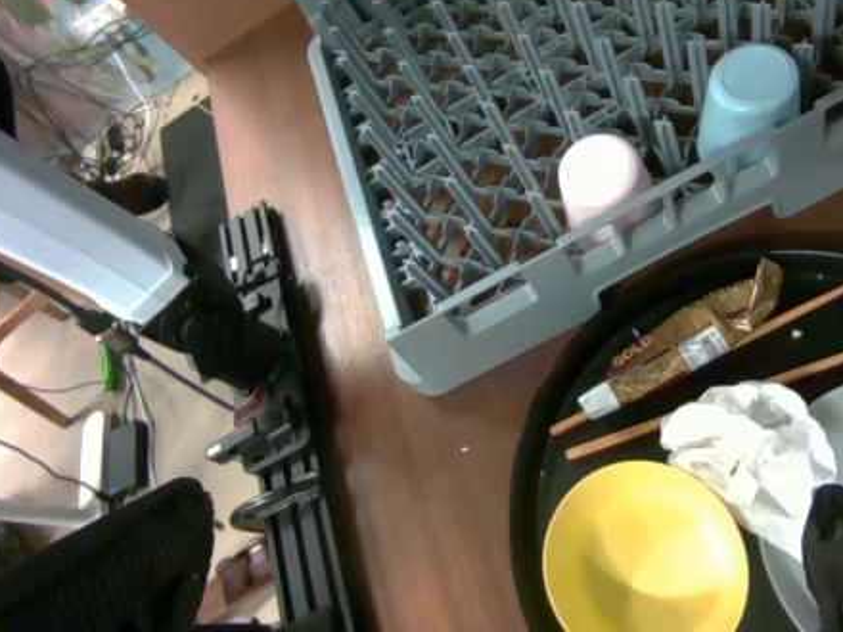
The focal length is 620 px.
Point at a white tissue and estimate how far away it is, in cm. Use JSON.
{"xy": [746, 441], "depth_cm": 37.1}
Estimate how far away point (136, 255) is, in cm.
41.7
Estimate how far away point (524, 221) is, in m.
0.55
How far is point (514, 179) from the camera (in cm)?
57.5
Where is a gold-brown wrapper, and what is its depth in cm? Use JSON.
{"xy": [732, 309], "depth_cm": 44.0}
